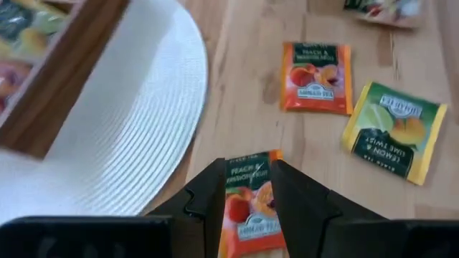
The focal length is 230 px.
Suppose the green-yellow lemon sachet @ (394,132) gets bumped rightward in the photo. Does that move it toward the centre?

No

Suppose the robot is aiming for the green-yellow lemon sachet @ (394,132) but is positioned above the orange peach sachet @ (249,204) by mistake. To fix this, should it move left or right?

Right

